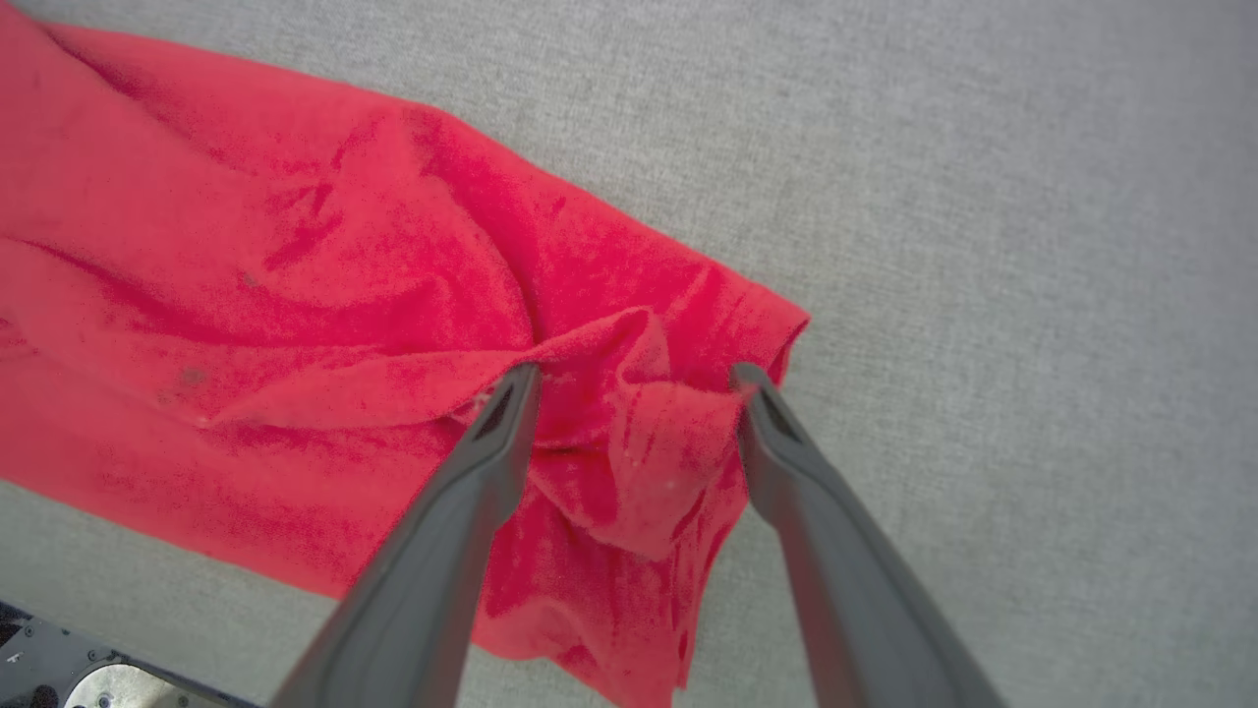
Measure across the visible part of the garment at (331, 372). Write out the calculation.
Real size ≈ 14.2 cm
Opposite edges: (259, 572), (429, 106)
Apparent size = sqrt((429 - 259)^2 + (572 - 106)^2) = 496 px
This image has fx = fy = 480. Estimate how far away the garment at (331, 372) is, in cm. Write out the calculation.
Depth = focal length * real size / apparent size = 480 * 14.2 / 496 = 13.7 cm
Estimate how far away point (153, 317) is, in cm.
13.5
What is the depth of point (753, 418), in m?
0.090
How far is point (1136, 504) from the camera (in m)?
0.145
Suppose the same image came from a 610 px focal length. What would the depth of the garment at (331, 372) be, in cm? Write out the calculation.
Depth = focal length * real size / apparent size = 610 * 14.2 / 496 = 17.5 cm
